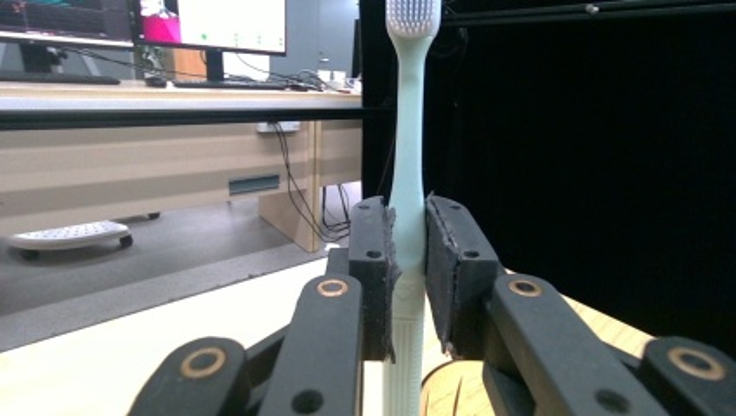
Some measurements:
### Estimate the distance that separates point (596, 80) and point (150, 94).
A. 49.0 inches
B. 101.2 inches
A

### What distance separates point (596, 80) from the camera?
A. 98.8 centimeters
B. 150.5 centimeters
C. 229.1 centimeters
A

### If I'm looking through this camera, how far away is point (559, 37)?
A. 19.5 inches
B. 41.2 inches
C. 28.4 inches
B

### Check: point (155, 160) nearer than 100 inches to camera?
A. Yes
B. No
A

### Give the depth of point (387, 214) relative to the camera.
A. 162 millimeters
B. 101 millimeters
B

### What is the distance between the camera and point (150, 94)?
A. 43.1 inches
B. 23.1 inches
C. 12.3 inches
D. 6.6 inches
A

